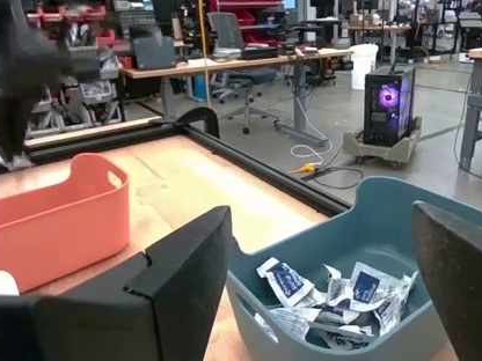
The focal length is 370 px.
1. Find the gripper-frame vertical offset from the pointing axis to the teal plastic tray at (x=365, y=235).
down: 15.7 cm
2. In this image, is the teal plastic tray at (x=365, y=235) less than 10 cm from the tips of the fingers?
nope
